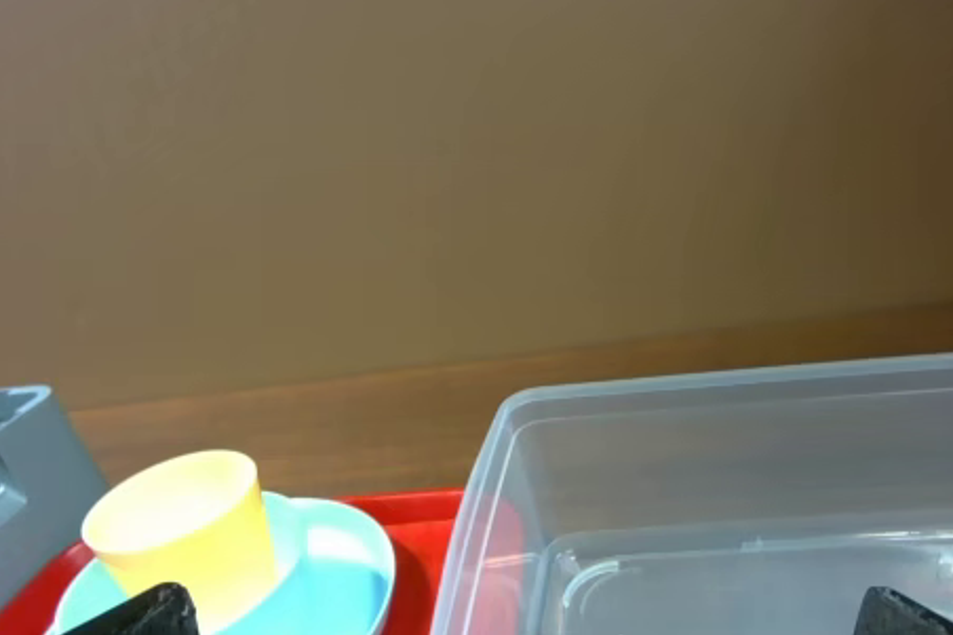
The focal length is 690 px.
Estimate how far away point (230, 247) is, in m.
0.598
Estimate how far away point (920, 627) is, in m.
0.080
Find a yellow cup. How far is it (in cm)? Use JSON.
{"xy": [178, 524], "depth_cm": 31.3}
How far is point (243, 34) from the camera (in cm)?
52.3
